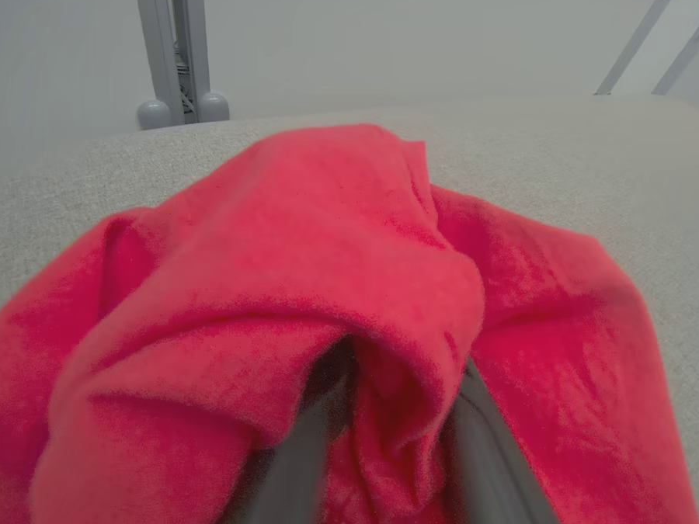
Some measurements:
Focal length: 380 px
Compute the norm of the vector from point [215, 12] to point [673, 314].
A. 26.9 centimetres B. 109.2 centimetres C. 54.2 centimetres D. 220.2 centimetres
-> C
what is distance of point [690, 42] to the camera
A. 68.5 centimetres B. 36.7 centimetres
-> A
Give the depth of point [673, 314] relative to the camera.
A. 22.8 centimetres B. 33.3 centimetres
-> A
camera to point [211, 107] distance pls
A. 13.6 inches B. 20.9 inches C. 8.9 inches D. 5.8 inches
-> B
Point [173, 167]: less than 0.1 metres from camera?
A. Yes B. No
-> B
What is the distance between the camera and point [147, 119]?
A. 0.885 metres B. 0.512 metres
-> B
